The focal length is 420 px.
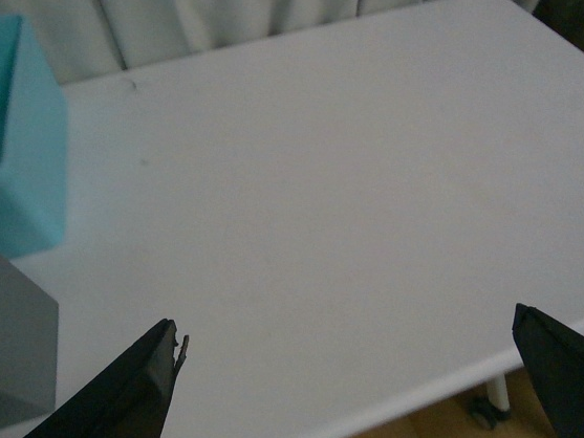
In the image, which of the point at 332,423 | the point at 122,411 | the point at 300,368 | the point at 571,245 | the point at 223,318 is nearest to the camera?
the point at 122,411

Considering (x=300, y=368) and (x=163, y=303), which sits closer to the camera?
(x=300, y=368)

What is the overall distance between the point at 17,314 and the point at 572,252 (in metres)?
0.449

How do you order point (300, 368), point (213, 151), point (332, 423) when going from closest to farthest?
point (332, 423) < point (300, 368) < point (213, 151)

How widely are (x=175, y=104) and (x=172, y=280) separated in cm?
23.9

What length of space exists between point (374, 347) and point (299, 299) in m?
0.072

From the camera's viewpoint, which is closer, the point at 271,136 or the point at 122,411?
the point at 122,411

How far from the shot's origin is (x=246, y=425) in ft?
0.958

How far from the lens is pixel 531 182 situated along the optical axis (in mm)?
417

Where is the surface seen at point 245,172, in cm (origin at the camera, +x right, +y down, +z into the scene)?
(-4.8, -4.9, 43.7)

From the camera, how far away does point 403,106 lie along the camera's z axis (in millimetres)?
492

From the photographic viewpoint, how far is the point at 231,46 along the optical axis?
571 millimetres

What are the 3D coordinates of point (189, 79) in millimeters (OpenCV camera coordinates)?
(-130, -177, 532)

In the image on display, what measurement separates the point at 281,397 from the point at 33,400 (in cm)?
16.9

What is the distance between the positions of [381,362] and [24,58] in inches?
16.37

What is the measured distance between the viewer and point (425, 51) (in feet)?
1.813

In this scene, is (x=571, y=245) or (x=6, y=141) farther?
(x=571, y=245)

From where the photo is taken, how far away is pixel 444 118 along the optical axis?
47.8 cm

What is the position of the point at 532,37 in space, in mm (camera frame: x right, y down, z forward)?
(326, -247, 566)

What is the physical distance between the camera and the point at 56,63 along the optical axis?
506mm

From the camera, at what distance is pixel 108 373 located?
7.8cm

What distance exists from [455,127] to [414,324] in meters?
0.247

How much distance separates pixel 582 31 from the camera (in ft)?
2.174
